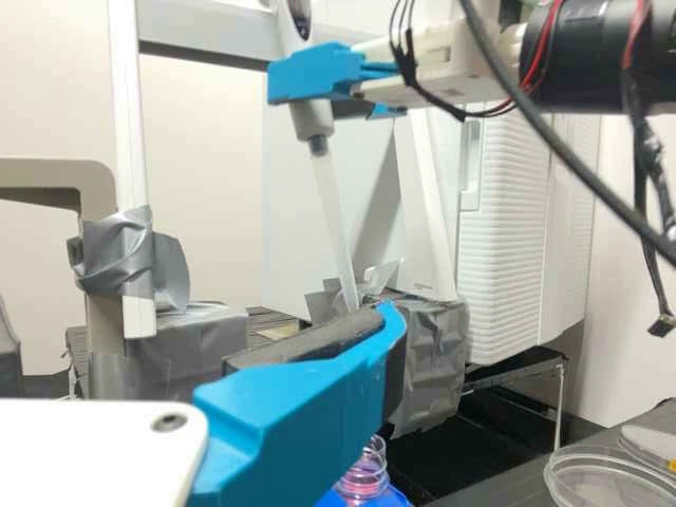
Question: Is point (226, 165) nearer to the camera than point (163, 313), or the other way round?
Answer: Point (163, 313).

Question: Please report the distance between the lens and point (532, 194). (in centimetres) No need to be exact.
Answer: 52 cm.

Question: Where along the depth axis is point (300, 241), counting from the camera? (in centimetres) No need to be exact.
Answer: 67 cm.

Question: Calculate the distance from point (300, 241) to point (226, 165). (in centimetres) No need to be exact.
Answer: 46 cm.

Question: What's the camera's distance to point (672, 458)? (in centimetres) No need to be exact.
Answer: 33 cm.

